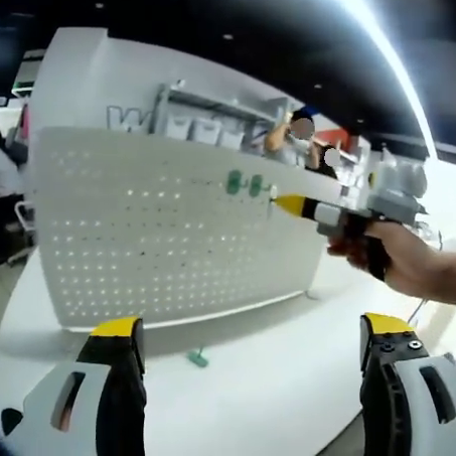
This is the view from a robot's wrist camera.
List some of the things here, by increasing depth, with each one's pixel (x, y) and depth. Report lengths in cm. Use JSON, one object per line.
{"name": "white pegboard", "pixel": [148, 226], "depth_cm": 32.2}
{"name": "green plastic peg", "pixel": [196, 357], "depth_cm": 33.4}
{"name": "green plastic peg", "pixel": [234, 183], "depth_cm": 38.9}
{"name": "green plastic peg", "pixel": [256, 186], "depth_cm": 42.0}
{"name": "white storage bin", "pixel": [177, 127], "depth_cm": 198.3}
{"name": "white storage bin", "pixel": [203, 131], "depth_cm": 212.2}
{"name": "white storage bin", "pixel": [232, 140], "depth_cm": 237.0}
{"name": "metal shelf", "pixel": [245, 113], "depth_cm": 253.7}

